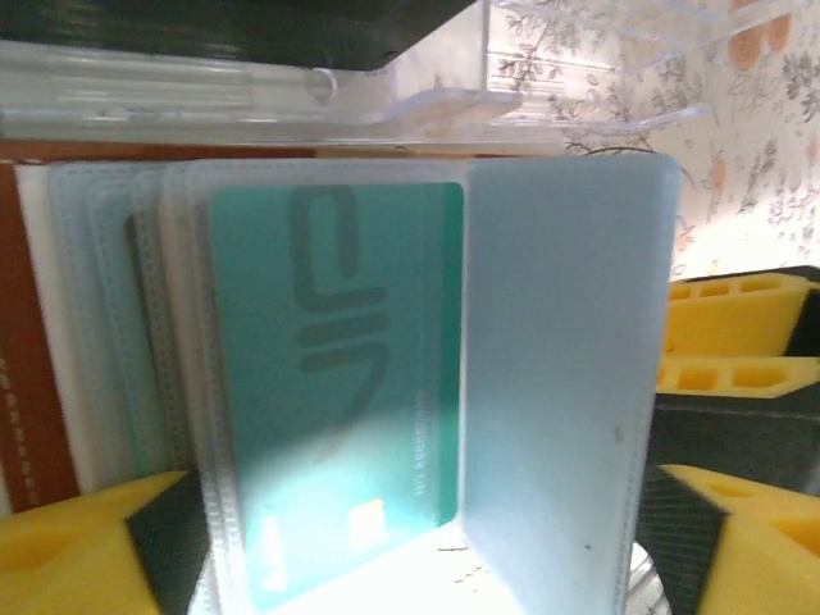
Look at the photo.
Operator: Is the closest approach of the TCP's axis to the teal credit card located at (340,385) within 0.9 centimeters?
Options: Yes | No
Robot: No
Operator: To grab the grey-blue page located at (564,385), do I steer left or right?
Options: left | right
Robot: right
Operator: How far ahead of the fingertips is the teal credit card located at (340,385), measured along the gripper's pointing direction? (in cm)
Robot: 1.3 centimeters.
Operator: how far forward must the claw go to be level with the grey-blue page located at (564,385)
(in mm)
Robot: 7 millimeters.
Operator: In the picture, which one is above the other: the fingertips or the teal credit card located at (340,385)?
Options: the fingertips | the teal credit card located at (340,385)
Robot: the teal credit card located at (340,385)
